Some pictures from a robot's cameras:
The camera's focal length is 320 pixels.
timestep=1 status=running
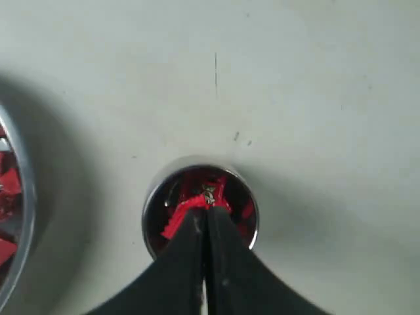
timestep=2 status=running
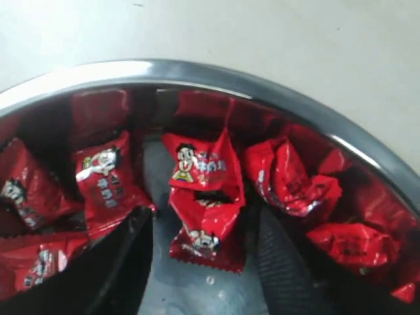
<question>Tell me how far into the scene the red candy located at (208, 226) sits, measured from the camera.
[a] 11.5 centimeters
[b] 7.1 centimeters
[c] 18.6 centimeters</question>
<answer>a</answer>
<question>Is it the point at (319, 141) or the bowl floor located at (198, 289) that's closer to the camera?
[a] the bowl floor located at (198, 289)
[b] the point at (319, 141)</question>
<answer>b</answer>
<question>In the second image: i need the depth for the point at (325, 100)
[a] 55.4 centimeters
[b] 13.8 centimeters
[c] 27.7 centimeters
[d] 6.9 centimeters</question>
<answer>b</answer>
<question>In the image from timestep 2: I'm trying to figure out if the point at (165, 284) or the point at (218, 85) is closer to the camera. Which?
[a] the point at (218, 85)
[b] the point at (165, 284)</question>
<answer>a</answer>
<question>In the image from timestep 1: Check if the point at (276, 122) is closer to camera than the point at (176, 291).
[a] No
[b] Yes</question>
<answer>a</answer>
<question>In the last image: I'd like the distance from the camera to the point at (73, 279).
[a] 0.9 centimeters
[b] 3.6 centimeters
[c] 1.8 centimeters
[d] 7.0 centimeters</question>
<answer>d</answer>
